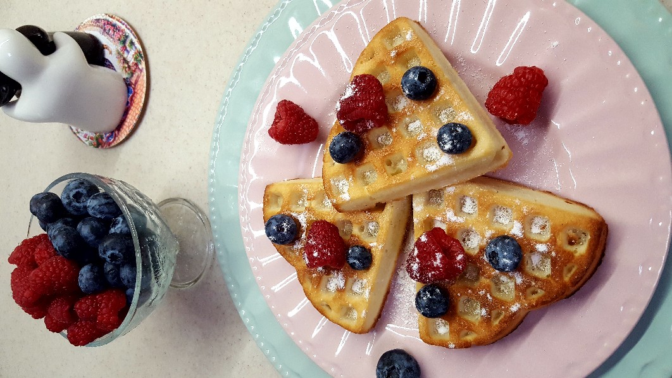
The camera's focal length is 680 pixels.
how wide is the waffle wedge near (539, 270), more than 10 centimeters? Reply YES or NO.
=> NO
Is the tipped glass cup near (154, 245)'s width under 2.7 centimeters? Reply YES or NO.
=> NO
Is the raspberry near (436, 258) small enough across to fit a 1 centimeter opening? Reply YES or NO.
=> NO
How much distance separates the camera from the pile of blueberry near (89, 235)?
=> 29.0 centimeters
